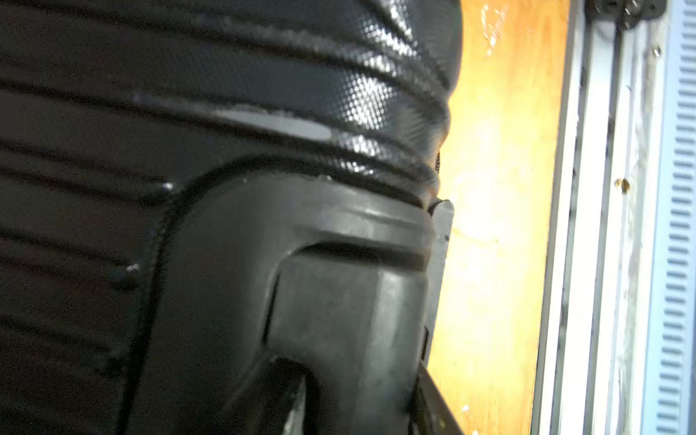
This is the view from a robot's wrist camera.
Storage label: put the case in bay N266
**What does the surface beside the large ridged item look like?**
It looks like a smooth orange-brown wooden surface.

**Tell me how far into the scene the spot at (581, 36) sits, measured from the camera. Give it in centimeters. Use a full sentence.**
The distance between the camera and the spot at (581, 36) comes out to 28.1 cm.

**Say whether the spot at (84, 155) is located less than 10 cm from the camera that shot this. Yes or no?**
yes

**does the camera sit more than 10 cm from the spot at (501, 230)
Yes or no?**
yes

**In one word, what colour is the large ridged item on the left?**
Black

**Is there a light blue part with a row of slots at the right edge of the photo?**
Yes, there is a light blue part with a row of slots at the right edge.

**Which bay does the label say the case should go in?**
The case should go in bay N266.

